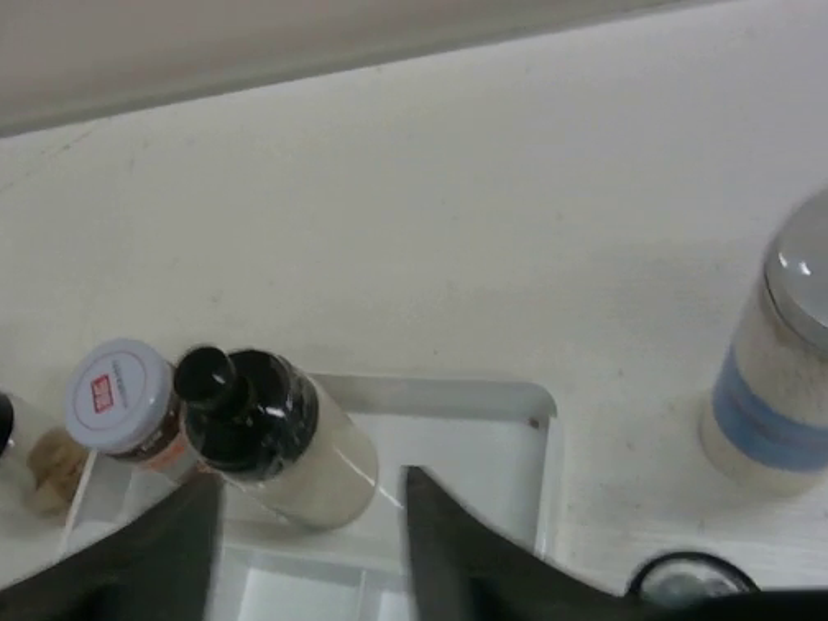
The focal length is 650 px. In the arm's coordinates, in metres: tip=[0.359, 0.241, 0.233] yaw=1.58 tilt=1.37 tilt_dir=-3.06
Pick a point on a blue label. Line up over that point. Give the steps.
Blue label: at (779, 442)
Spot straight below the gripper: (472, 619)
Gap right in the picture: about 0.134 m
Gap up in the picture: about 0.046 m
Picture right, in the arm's axes = (cos(yaw), sin(yaw)) = (cos(1.58), sin(1.58)) = (-0.009, 1.000)
Picture up, in the arm's axes = (-sin(yaw), cos(yaw)) = (-1.000, -0.009)
Move = gap right * picture right + gap up * picture up = 0.134 * (-0.009, 1.000) + 0.046 * (-1.000, -0.009) = (-0.047, 0.134) m
New position = tip + move = (0.359, 0.241) + (-0.047, 0.134) = (0.312, 0.375) m
Length of the move = sqrt((-0.047)^2 + 0.134^2) = 0.142 m
Already lined up (within 0.02 m)? 0.142 >= 0.02, so no
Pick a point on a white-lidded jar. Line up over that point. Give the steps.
White-lidded jar: at (122, 403)
Spot straight below the gripper: (472, 619)
Gap right in the picture: about -0.147 m
Gap up in the picture: about 0.100 m
Picture right, in the arm's axes = (cos(yaw), sin(yaw)) = (cos(1.58), sin(1.58)) = (-0.009, 1.000)
Picture up, in the arm's axes = (-sin(yaw), cos(yaw)) = (-1.000, -0.009)
Move = gap right * picture right + gap up * picture up = -0.147 * (-0.009, 1.000) + 0.100 * (-1.000, -0.009) = (-0.099, -0.148) m
New position = tip + move = (0.359, 0.241) + (-0.099, -0.148) = (0.260, 0.093) m
Length of the move = sqrt((-0.099)^2 + (-0.148)^2) = 0.178 m
Already lined up (within 0.02 m)? 0.178 >= 0.02, so no
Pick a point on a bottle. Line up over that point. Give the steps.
Bottle: at (260, 423)
Spot straight below the gripper: (472, 619)
Gap right in the picture: about -0.060 m
Gap up in the picture: about 0.067 m
Picture right, in the arm's axes = (cos(yaw), sin(yaw)) = (cos(1.58), sin(1.58)) = (-0.009, 1.000)
Picture up, in the arm's axes = (-sin(yaw), cos(yaw)) = (-1.000, -0.009)
Move = gap right * picture right + gap up * picture up = -0.060 * (-0.009, 1.000) + 0.067 * (-1.000, -0.009) = (-0.066, -0.061) m
New position = tip + move = (0.359, 0.241) + (-0.066, -0.061) = (0.293, 0.180) m
Length of the move = sqrt((-0.066)^2 + (-0.061)^2) = 0.090 m
Already lined up (within 0.02 m)? 0.090 >= 0.02, so no
